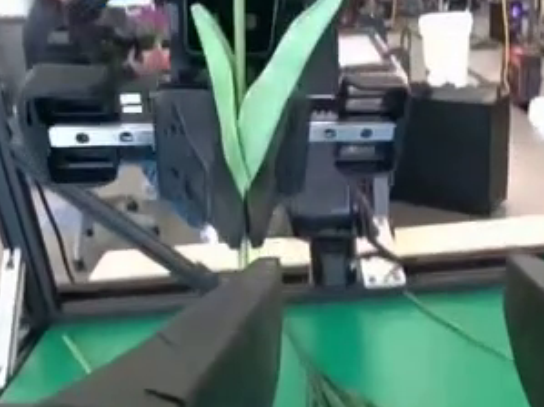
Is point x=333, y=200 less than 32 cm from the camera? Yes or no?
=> No.
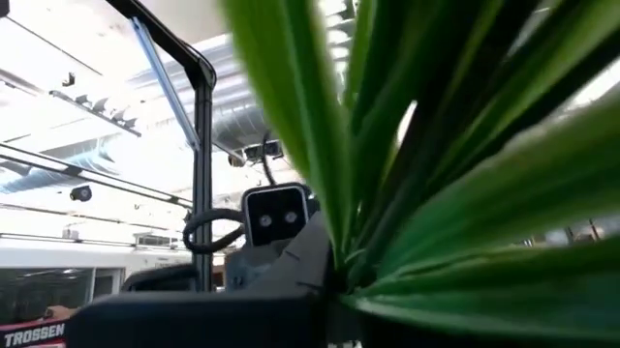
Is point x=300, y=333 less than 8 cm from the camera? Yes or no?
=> Yes.
